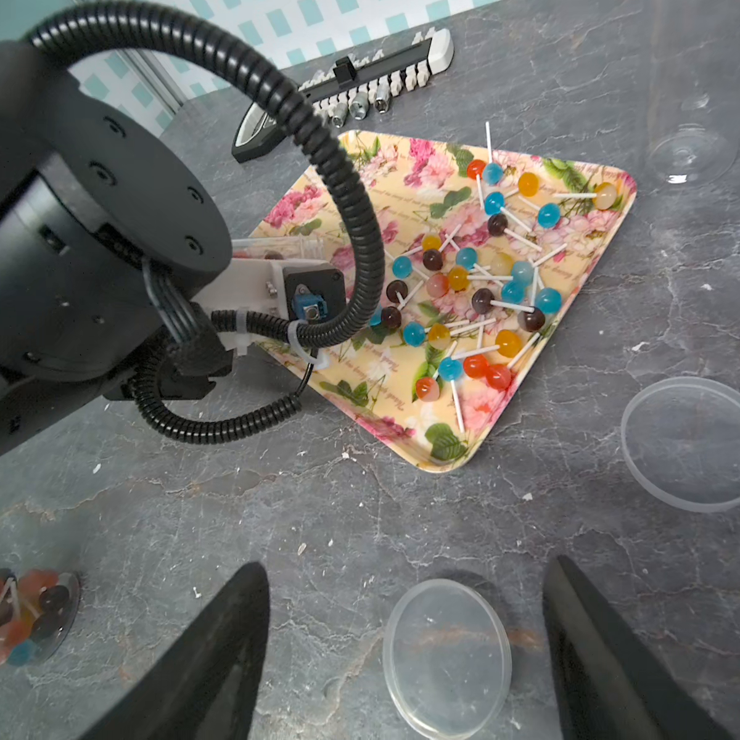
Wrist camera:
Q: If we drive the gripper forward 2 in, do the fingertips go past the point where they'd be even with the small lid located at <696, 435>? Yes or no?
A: No.
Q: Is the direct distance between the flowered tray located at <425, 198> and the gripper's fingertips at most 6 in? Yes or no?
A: No.
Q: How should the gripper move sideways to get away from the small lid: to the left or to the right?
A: Left.
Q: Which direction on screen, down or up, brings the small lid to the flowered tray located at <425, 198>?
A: Up.
